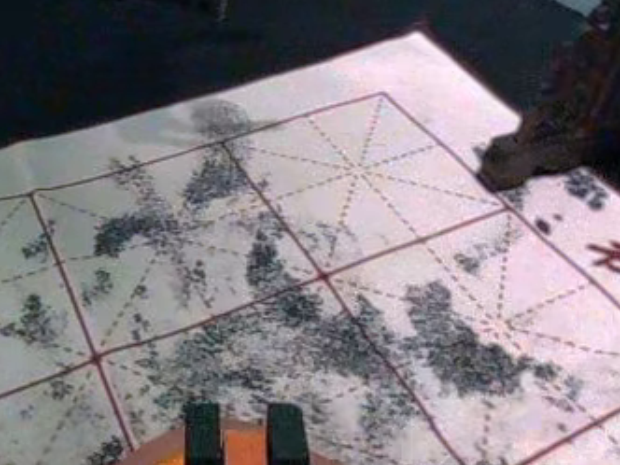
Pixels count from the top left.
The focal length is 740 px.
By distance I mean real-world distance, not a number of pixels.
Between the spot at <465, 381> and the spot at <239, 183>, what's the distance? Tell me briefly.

Estimated: 13.4 cm.

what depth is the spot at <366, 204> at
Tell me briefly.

34.1 cm.

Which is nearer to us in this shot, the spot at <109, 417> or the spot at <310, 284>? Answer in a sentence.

The spot at <109, 417> is closer.

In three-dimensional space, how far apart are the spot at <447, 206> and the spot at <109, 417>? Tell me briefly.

Roughly 17.6 cm in a straight line.

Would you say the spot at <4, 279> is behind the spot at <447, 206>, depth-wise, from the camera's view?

no

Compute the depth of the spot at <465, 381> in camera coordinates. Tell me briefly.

Looks like 27.9 cm.

